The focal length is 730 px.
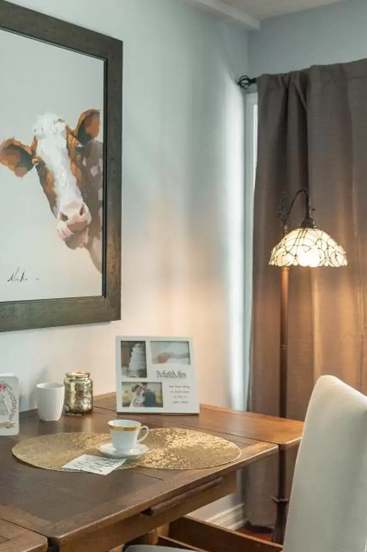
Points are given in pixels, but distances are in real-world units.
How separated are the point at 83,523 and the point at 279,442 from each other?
2.67ft

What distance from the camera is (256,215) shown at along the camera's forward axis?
3.30 metres

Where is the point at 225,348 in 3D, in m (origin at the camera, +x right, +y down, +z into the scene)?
(0.19, 0.34, 3.37)

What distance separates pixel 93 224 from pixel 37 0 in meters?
0.74

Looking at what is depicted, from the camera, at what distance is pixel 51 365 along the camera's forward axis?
8.15 ft

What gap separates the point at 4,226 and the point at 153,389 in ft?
2.32

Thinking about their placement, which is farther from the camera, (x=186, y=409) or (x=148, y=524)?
(x=186, y=409)

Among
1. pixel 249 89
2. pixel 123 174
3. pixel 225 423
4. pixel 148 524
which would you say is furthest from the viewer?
pixel 249 89

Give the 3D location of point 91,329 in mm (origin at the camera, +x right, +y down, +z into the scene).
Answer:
(-338, 199, 2653)

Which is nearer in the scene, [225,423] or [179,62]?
[225,423]

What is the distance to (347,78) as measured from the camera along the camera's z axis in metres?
3.15

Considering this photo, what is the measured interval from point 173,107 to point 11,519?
6.79ft

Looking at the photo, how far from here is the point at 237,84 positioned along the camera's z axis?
350cm

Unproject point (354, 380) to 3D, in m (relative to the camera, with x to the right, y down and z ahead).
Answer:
(0.70, 0.44, 3.05)

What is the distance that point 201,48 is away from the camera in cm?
326

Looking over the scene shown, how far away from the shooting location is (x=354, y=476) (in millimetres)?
1517

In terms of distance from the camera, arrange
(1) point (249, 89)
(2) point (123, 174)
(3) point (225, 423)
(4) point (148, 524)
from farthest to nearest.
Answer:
(1) point (249, 89)
(2) point (123, 174)
(3) point (225, 423)
(4) point (148, 524)

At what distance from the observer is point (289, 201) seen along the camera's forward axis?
327cm

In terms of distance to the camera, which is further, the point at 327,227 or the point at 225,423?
the point at 327,227

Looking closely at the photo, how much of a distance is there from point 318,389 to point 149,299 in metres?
1.14

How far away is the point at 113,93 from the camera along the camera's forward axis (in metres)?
2.73

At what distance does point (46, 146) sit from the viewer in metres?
2.45

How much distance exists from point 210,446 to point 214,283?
4.66 feet
